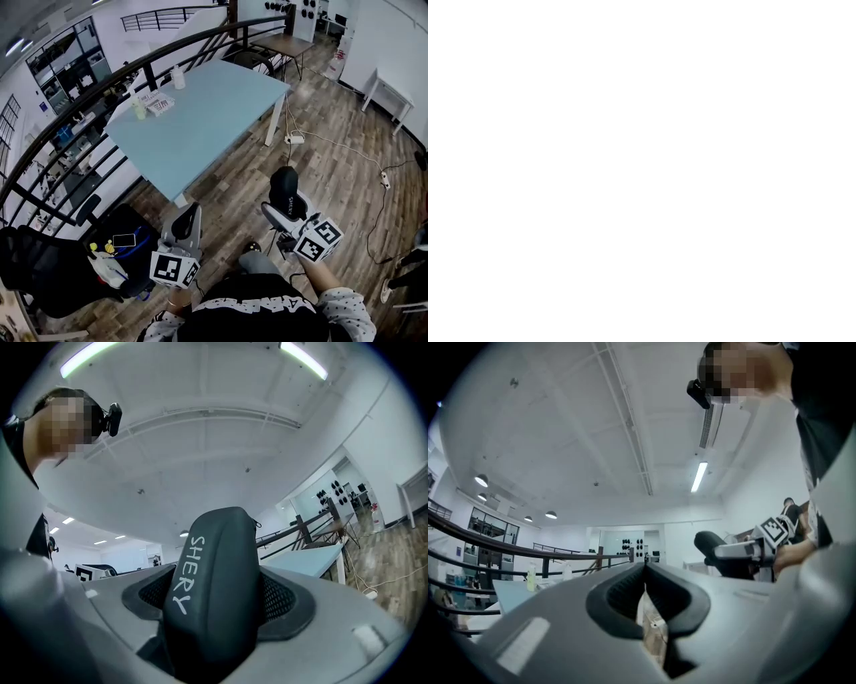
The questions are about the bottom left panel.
Report the depth value at the point at x=143, y=567. Use m. Round it. Reply in plain English.

I'd say 4.8 m.

How far does the point at x=243, y=494 lie from the point of view of this shot? Use m. Round it. Reply in plain English.

5.6 m, roughly.

Need the farther of the point at x=248, y=436 and the point at x=146, y=537 from the camera. Reply in plain English.

It's the point at x=146, y=537.

Where along the depth axis is the point at x=283, y=431, counting from the camera? Use m. Round it. Reply in plain English.

2.4 m, roughly.

How much more depth does the point at x=291, y=536 have than the point at x=121, y=498? Use m. Round it. Reply in plain English.

By about 0.7 m.

what is distance between the point at x=243, y=494 and the point at x=121, y=498
Use m. Round it. Reply in plain English.

It's about 5.6 m.

